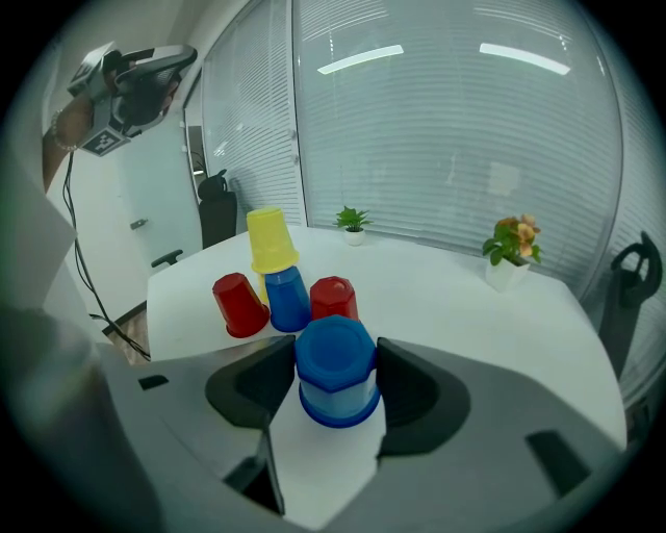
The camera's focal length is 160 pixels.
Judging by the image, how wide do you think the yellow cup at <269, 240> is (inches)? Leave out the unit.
1.9
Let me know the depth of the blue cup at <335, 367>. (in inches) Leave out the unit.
2.9
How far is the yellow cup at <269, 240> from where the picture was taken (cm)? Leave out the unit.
18.5
